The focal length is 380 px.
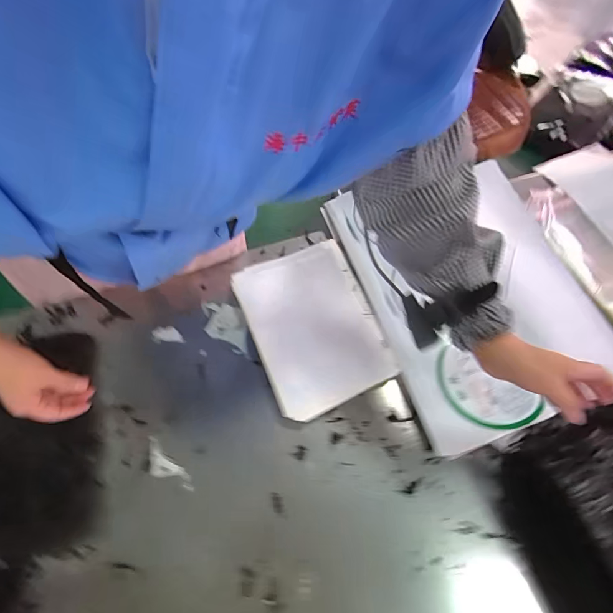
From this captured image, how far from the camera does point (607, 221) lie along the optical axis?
2.821 feet

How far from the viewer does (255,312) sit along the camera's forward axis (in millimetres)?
626

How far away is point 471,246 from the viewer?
39.9 cm

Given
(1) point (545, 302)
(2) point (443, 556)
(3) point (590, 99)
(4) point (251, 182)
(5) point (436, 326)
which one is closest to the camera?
(4) point (251, 182)

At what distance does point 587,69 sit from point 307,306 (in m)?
1.963

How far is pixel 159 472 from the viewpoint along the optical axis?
52.6 cm

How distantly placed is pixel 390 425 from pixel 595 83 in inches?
73.94

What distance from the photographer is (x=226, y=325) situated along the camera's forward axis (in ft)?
2.111

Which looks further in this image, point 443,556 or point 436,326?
point 443,556

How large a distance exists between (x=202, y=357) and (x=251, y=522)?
0.264 metres

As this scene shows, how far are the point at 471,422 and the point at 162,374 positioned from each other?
0.487 m

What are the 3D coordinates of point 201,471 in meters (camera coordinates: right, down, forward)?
(-0.156, 0.246, 0.530)

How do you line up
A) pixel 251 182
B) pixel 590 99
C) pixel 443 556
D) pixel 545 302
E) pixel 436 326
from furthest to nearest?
1. pixel 590 99
2. pixel 545 302
3. pixel 443 556
4. pixel 436 326
5. pixel 251 182

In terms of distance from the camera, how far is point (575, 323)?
69.1 centimetres

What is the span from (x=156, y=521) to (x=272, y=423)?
212 mm

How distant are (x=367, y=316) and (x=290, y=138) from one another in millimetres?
395

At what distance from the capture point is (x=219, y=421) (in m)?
0.568

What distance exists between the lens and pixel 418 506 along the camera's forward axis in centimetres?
53.1

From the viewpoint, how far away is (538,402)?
0.568m

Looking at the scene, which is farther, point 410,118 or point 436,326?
point 436,326

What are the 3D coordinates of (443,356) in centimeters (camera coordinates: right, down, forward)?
(21.3, 8.1, 59.8)

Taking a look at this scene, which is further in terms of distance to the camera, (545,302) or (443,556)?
(545,302)

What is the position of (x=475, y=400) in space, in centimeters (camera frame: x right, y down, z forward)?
(25.4, 14.6, 57.1)
